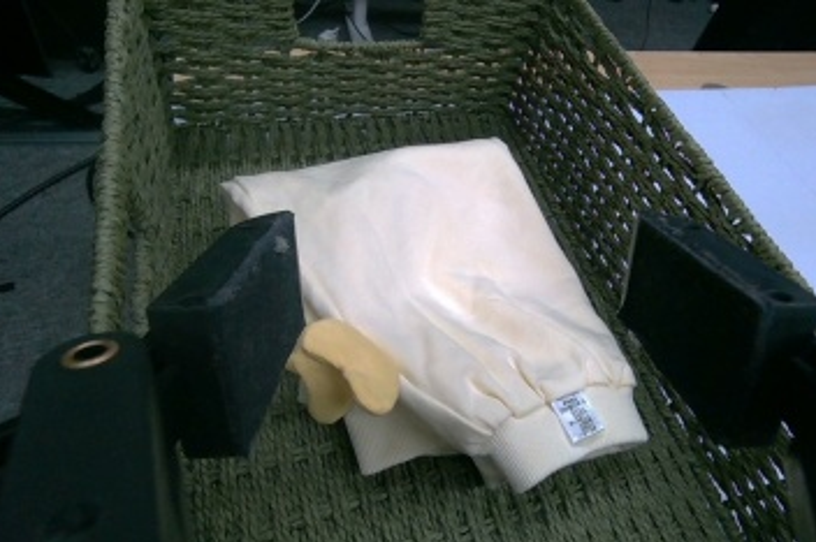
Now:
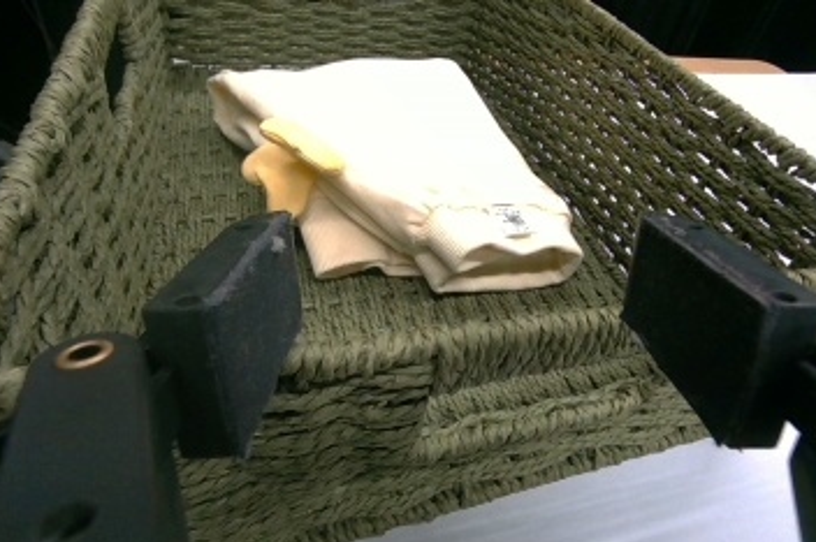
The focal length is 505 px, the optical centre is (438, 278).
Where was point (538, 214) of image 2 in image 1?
[604, 394]
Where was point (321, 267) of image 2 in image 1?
[368, 468]
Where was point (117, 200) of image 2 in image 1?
hidden
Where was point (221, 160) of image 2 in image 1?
hidden
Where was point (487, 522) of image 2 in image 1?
out of view
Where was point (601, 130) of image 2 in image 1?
hidden
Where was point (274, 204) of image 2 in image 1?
[317, 407]
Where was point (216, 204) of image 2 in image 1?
hidden
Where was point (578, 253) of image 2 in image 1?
[644, 440]
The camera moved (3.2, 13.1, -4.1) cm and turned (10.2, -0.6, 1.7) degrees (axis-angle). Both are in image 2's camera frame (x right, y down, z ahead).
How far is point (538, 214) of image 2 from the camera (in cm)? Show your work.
In image 1: (604, 394)
Lens distortion: small
Without the rotation = (604, 394) rotated by (-10.2, 0.6, -1.7) degrees = (625, 489)
Disparity in y = 489 - 214 = 275 px
Pixels from centre = 489 - 278 = 211 px
Depth = (focal length · move down - pixels from centre · move ahead) / disparity = (505 · 13.1 - 211 · (-4.1)) / 275 = (6615.5 - (-865.1)) / 275 = 7480.6 / 275 = 27.2 cm
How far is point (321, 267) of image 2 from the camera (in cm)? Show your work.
In image 1: (368, 468)
Lens distortion: small
Without the rotation = (368, 468) rotated by (-10.2, 0.6, -1.7) degrees = (375, 581)
Disparity in y = 581 - 267 = 314 px
Pixels from centre = 581 - 278 = 303 px
Depth = (focal length · move down - pixels from centre · move ahead) / disparity = (505 · 13.1 - 303 · (-4.1)) / 314 = (6615.5 - (-1242.3)) / 314 = 7857.8 / 314 = 25.0 cm
